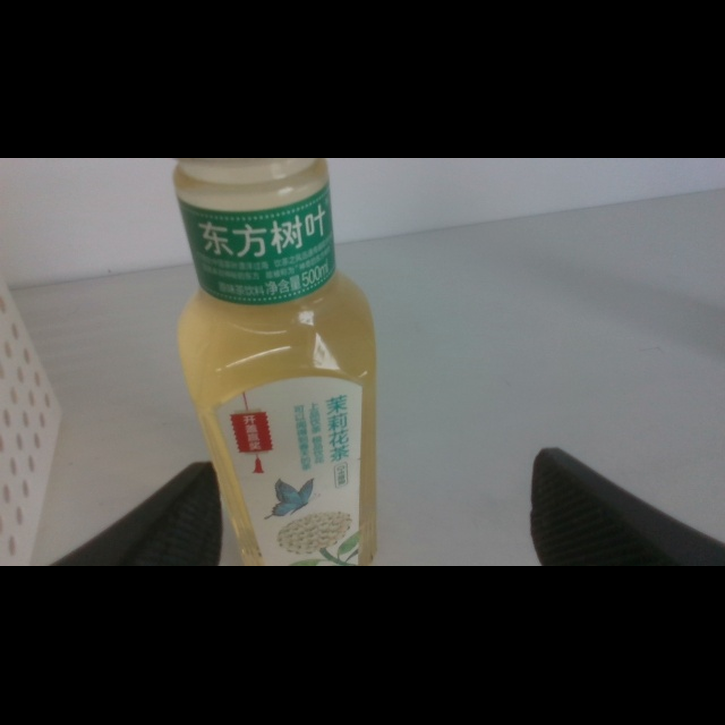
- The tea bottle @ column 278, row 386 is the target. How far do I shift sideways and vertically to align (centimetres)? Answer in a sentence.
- In the wrist camera view, aligning the jaws with the tea bottle @ column 278, row 386 takes a move of 2.9 cm to the left and 1.1 cm up.
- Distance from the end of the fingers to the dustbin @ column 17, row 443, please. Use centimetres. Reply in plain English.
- Distance from the fingertips to the dustbin @ column 17, row 443: 20.6 cm.
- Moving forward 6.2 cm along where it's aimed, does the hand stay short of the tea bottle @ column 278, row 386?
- No
